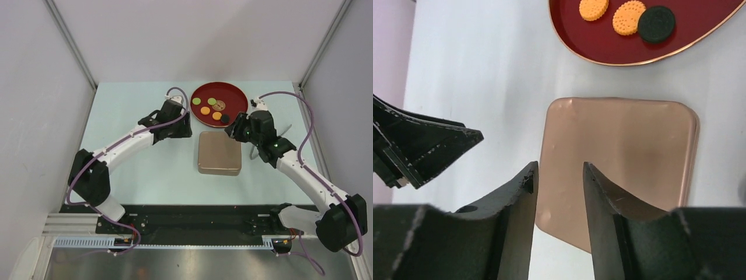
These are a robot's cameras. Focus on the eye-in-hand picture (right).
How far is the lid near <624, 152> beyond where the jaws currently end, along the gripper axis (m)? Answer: 0.069 m in the pointing direction.
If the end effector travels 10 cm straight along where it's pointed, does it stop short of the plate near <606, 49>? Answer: Yes
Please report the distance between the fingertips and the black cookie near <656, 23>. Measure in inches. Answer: I estimate 10.0 in.
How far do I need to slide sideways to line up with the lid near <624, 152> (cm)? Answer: Maybe 7.0 cm to the right.
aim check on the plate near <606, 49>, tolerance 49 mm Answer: No
